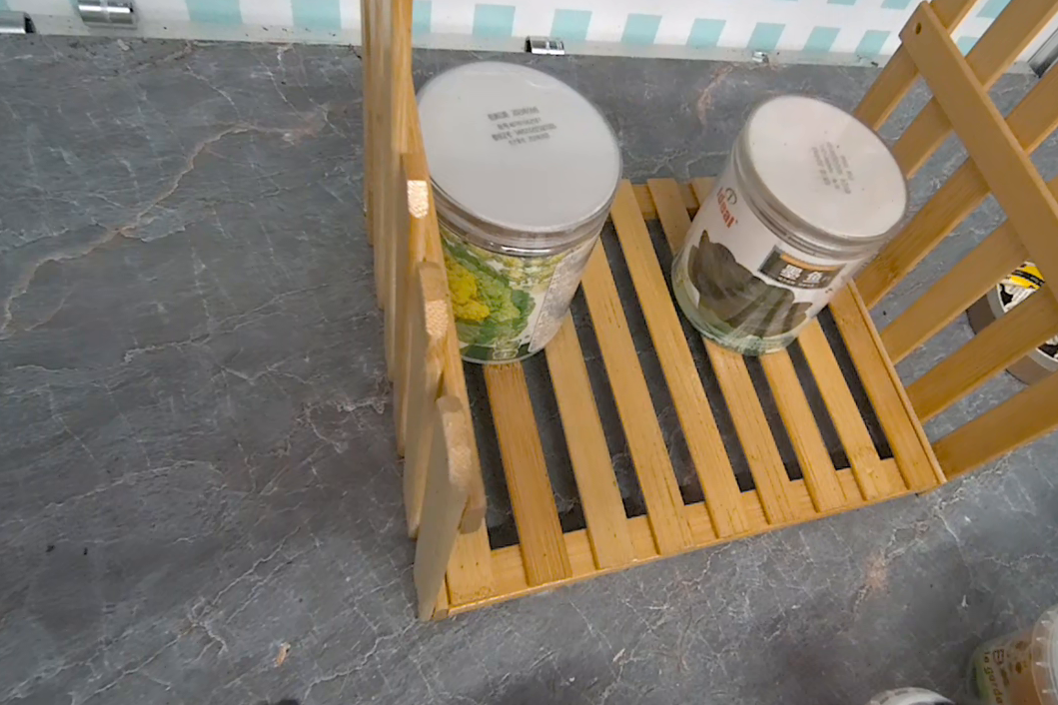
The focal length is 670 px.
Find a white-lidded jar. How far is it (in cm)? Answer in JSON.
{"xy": [806, 205], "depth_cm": 29.7}
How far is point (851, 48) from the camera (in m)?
0.629
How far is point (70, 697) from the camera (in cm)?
24.4
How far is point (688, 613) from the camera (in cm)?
32.4
